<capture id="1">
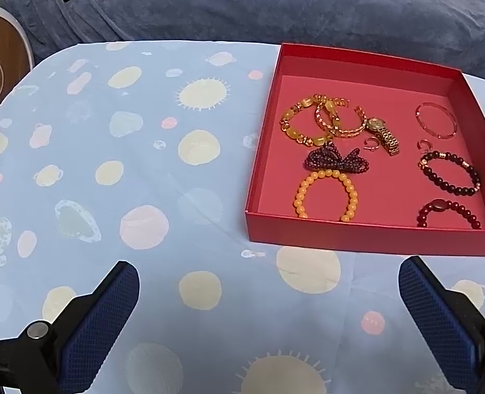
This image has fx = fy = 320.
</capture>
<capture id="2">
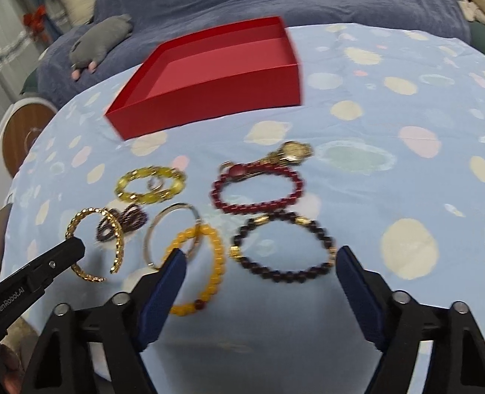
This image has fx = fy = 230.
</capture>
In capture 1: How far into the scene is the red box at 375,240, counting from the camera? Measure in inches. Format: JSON {"result_in": 9.2}
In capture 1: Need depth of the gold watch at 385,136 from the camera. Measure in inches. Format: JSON {"result_in": 12.3}
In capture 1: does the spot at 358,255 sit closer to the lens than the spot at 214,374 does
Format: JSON {"result": false}
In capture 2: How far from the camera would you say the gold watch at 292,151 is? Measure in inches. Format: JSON {"result_in": 7.5}
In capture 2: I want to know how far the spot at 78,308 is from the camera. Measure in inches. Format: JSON {"result_in": 6.4}
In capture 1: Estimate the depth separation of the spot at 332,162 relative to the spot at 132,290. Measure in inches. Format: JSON {"result_in": 7.9}
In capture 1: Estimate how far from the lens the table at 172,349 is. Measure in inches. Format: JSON {"result_in": 8.7}
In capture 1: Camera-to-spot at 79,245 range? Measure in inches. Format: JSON {"result_in": 10.9}
